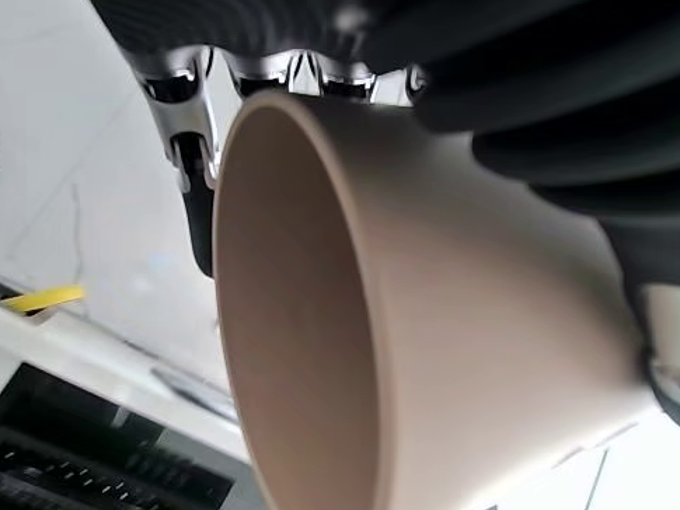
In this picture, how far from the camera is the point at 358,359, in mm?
139 millimetres
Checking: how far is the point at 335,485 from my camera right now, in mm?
114 millimetres
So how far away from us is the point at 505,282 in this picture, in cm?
7.3 centimetres
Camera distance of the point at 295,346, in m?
0.140 metres
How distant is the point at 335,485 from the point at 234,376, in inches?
1.8 inches
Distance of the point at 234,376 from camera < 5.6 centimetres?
no
